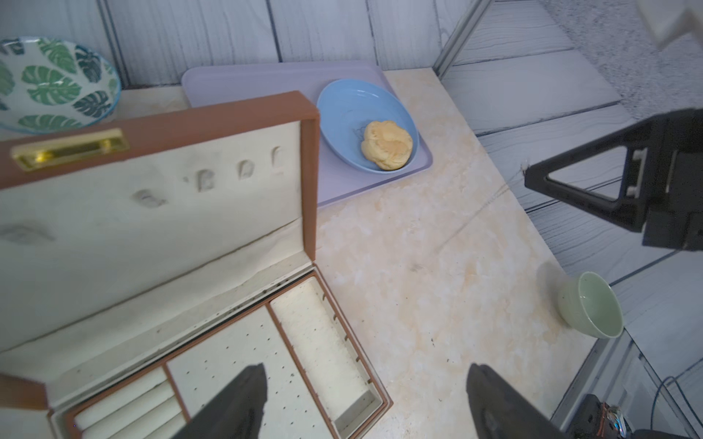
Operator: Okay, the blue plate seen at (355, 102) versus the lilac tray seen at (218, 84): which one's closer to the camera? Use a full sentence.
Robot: Comparing how far the blue plate seen at (355, 102) and the lilac tray seen at (218, 84) are from the camera, the nearer is the lilac tray.
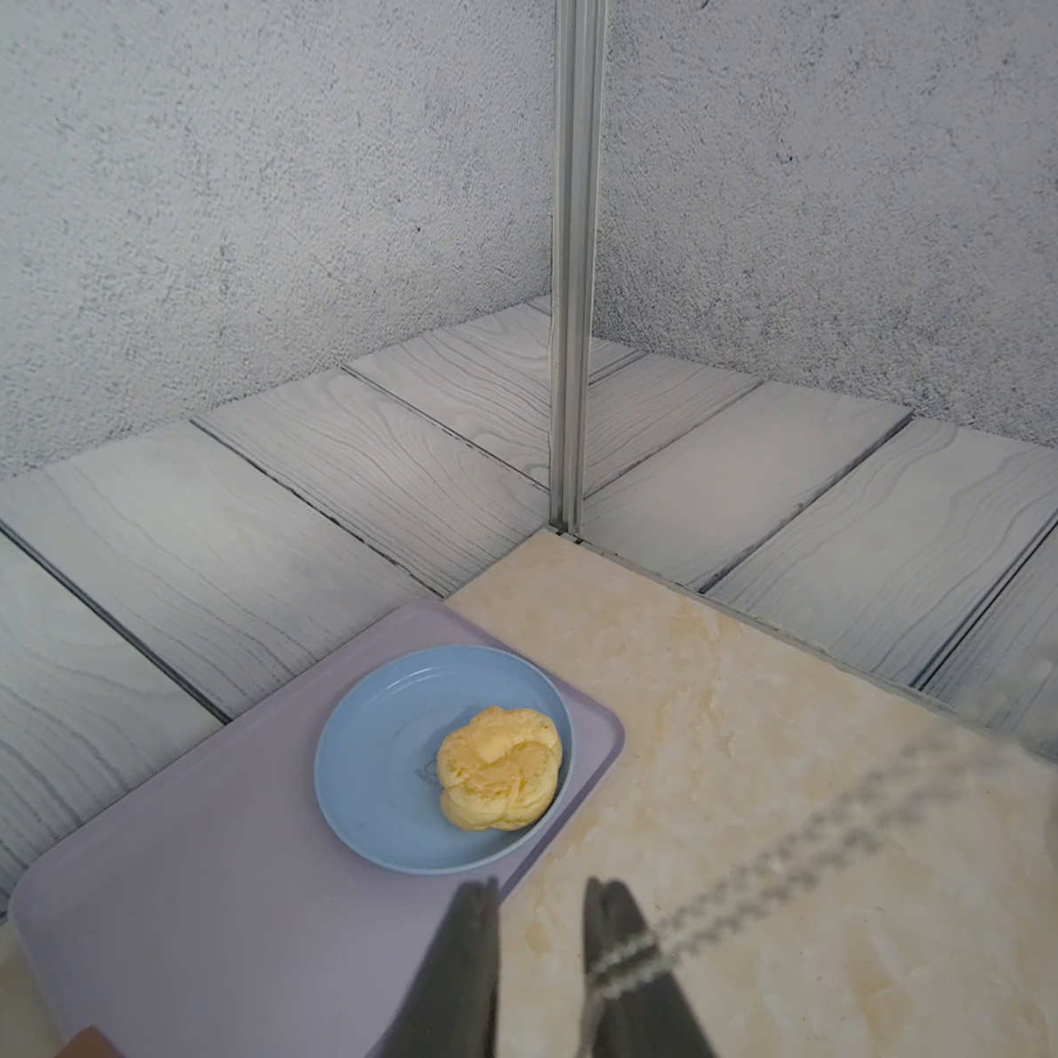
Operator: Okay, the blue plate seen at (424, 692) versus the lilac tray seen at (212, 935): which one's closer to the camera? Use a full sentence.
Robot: Comparing how far the blue plate seen at (424, 692) and the lilac tray seen at (212, 935) are from the camera, the nearer is the lilac tray.
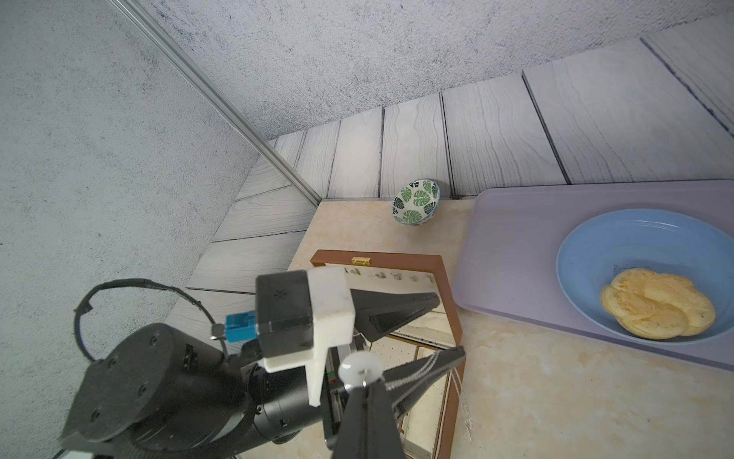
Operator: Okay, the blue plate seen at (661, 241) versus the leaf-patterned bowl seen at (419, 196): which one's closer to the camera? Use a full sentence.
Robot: Comparing how far the blue plate seen at (661, 241) and the leaf-patterned bowl seen at (419, 196) are from the camera, the nearer is the blue plate.
